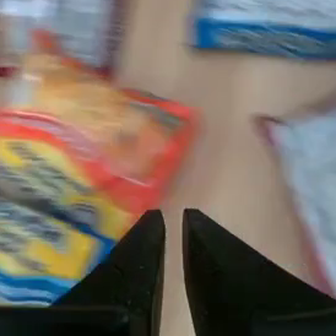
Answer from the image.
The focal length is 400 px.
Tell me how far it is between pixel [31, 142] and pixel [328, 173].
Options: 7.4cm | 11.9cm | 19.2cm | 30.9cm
19.2cm
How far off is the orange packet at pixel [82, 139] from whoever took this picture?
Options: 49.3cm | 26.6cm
26.6cm
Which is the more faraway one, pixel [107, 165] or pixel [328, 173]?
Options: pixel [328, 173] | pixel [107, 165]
pixel [107, 165]
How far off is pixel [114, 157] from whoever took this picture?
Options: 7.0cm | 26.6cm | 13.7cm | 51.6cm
26.6cm
